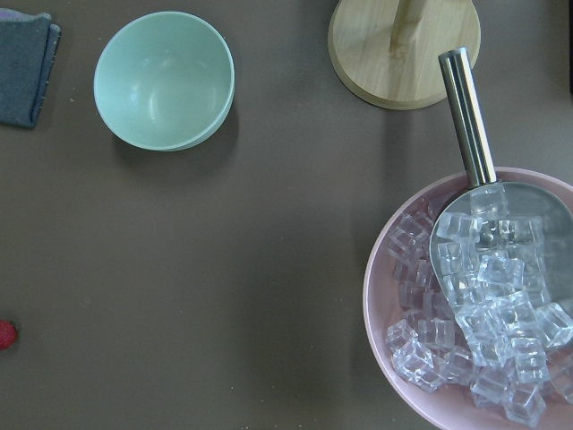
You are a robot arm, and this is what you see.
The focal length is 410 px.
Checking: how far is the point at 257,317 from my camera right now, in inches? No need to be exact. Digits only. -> 16
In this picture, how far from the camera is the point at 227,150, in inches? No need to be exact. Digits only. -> 17
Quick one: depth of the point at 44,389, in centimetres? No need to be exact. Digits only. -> 42
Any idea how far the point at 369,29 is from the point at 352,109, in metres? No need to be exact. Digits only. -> 0.08
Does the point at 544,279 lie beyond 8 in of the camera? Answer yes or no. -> Yes.
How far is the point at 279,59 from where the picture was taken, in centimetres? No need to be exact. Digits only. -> 44
